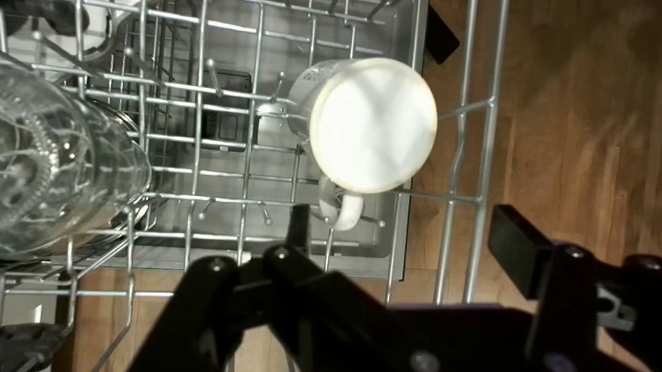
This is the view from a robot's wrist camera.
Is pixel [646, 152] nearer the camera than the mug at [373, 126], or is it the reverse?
mug at [373, 126]
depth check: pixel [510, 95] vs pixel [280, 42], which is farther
pixel [510, 95]
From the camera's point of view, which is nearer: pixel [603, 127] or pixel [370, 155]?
pixel [370, 155]
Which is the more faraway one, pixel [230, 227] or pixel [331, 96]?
pixel [230, 227]
